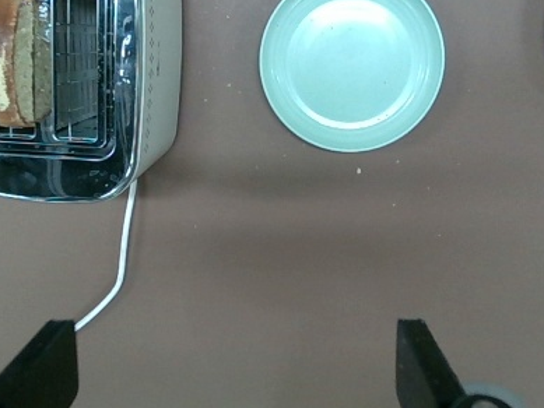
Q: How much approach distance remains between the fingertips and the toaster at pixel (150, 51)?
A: Approx. 30.7 cm
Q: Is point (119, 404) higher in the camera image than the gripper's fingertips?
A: No
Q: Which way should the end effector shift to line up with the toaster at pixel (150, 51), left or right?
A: Left
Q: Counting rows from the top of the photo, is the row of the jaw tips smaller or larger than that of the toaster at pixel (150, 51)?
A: Larger
